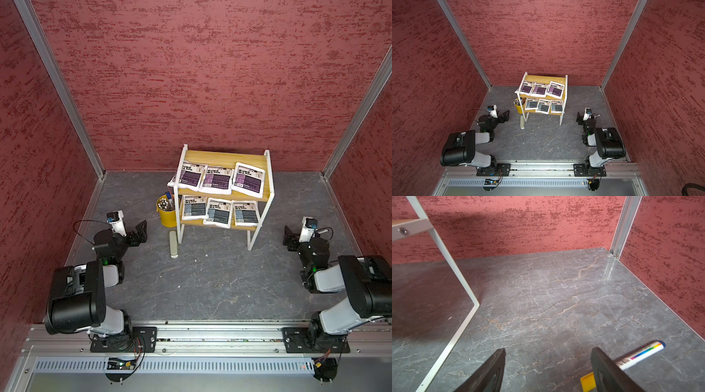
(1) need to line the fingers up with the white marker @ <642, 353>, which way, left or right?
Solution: right
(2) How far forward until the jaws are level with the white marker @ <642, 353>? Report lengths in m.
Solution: about 0.041m
